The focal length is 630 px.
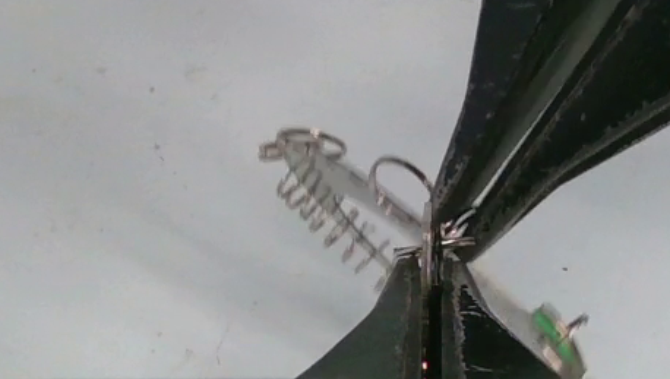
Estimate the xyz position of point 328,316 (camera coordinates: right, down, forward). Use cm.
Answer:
(-0.3, 8.7, 43.6)

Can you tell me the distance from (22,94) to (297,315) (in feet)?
1.001

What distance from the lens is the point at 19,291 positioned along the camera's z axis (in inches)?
20.84

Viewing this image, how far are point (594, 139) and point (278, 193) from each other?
1.203 feet

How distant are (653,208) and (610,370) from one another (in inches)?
4.14

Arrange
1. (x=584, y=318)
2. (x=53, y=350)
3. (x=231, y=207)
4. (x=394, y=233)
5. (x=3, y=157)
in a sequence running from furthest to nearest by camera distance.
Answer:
(x=3, y=157)
(x=53, y=350)
(x=231, y=207)
(x=394, y=233)
(x=584, y=318)

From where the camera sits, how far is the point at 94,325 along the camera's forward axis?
1.641 ft

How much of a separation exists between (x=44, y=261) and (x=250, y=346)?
187 mm

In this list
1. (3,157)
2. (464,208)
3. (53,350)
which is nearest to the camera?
(464,208)

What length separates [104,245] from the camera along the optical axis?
1.672 ft

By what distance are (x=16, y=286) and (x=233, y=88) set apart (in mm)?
228

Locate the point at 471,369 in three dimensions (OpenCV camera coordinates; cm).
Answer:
(1.8, 2.3, 8.0)

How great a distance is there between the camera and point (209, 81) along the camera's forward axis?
0.503 meters

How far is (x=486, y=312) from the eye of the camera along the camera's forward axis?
0.103 metres

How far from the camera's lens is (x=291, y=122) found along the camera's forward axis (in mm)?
472

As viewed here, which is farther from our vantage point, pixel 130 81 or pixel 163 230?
pixel 130 81

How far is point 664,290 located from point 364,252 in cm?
19.6

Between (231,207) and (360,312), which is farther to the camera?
(231,207)

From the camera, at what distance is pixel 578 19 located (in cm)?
10.0

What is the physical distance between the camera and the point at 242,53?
497 millimetres

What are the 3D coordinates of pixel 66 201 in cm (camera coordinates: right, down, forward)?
(-20.4, 0.9, 52.9)

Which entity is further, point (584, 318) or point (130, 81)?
point (130, 81)

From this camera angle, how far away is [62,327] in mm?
510
